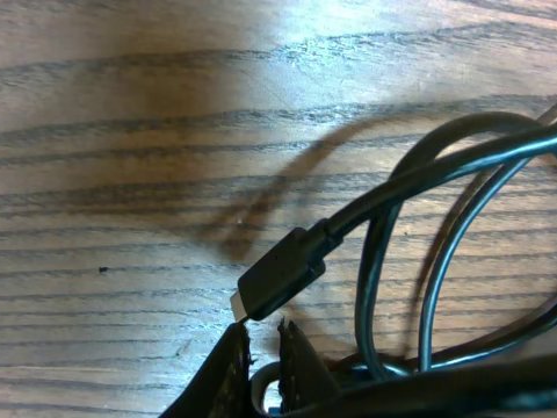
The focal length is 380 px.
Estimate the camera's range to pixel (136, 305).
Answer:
11.2 cm
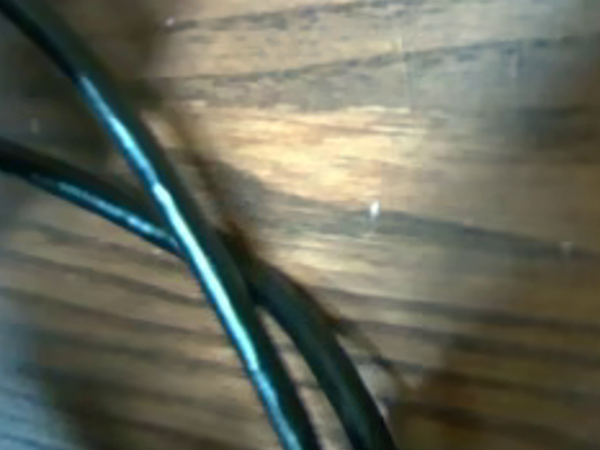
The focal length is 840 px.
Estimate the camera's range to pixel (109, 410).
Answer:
13.5 cm
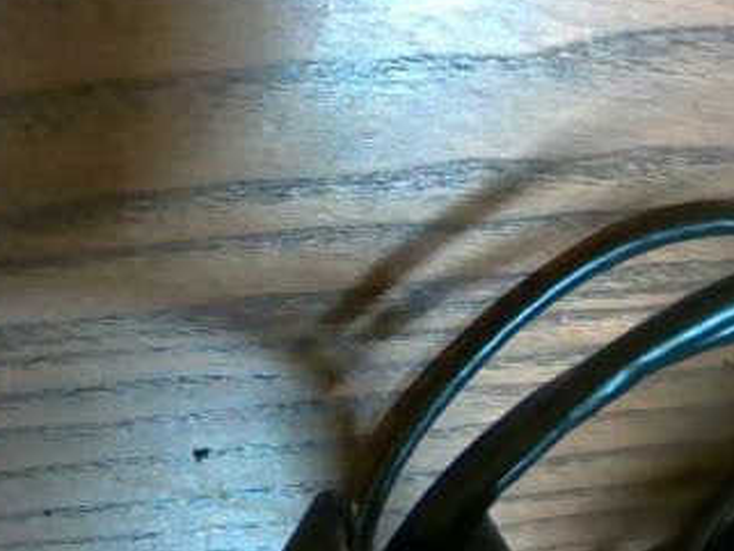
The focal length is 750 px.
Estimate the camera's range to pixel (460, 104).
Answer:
10.4 cm
